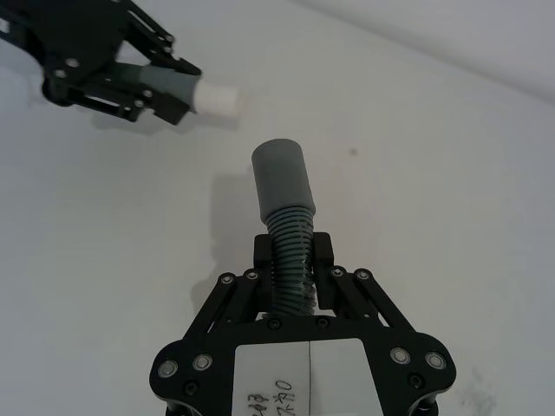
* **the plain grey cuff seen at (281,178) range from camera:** 173 mm
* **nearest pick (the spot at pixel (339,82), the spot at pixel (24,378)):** the spot at pixel (24,378)
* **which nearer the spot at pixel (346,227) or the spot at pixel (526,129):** the spot at pixel (346,227)
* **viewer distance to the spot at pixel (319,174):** 241 mm
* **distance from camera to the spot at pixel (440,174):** 245 mm
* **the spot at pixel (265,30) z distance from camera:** 309 mm
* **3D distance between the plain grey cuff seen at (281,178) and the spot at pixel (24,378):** 176 mm
